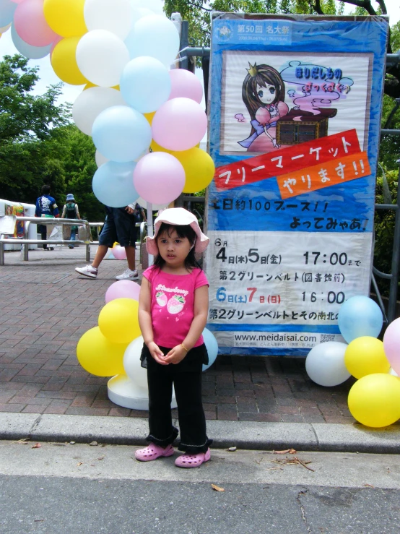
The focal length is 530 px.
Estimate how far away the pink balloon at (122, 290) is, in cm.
392.2
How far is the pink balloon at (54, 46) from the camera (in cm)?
391.6
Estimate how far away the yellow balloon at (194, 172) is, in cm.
374.4
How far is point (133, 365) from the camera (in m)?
3.576
